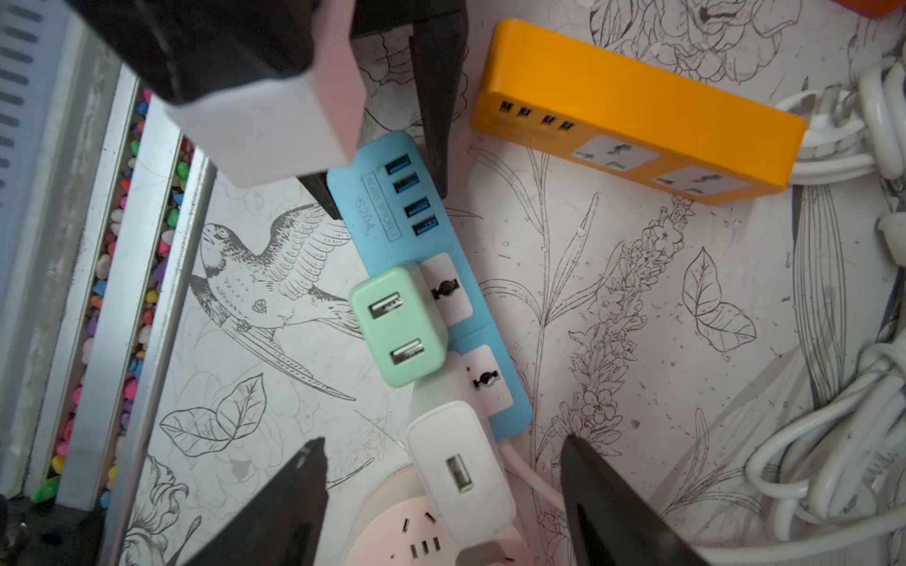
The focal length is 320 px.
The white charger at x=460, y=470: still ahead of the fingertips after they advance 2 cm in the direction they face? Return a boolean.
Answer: False
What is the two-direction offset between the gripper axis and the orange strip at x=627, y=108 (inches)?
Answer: right 3.3 and up 3.4
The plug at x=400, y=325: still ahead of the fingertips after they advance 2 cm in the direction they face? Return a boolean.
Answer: True
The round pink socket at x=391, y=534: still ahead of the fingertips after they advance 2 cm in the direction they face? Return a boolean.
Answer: True
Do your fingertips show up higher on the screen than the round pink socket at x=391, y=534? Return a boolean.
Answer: True
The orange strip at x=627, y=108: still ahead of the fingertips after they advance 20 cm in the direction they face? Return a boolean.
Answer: False
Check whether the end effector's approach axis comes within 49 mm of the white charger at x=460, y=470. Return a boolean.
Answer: True
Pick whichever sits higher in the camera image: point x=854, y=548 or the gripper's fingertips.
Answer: The gripper's fingertips
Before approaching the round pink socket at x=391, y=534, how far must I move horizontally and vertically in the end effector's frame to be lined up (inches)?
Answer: left 1.2 and down 4.2
